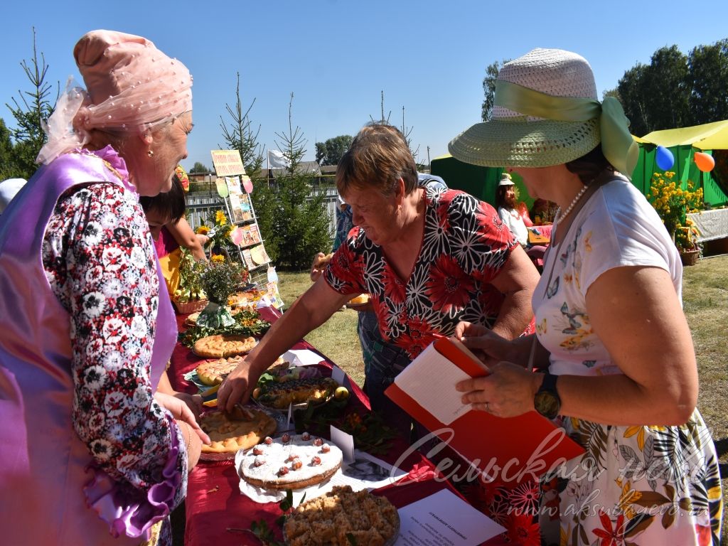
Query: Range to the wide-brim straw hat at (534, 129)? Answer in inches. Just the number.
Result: 53.3
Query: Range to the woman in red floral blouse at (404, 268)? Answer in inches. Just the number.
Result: 75.9
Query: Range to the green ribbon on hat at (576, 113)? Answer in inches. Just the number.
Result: 52.1
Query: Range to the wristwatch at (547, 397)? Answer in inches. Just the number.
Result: 50.0
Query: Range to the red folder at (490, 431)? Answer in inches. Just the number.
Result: 56.3
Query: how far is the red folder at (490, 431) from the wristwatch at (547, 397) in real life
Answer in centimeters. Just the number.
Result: 19.8
